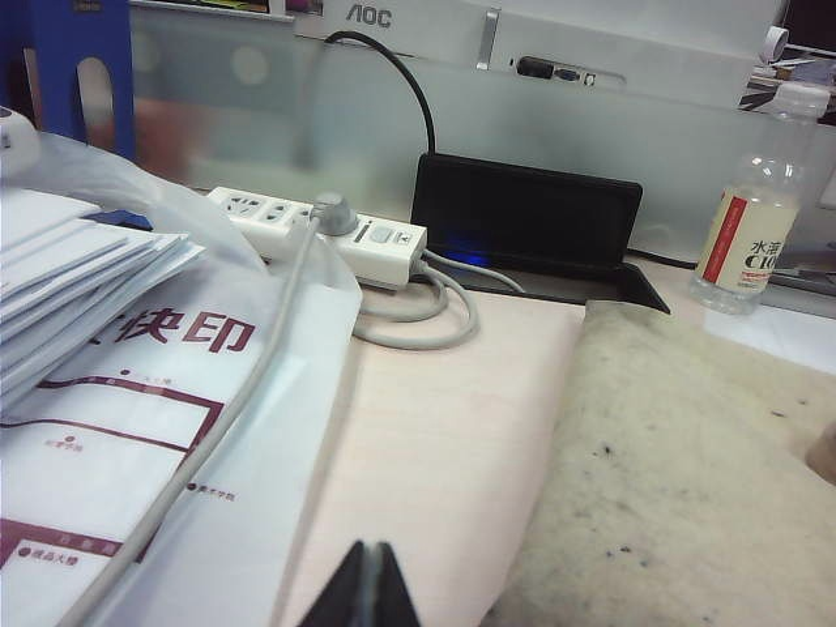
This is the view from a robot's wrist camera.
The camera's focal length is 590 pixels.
the power strip at (315, 234) distance (gripper tips): 40.2 centimetres
measured depth of the canvas bag at (679, 472): 28.8 centimetres
the canvas bag at (679, 472) sideways correction: right 12.9 centimetres
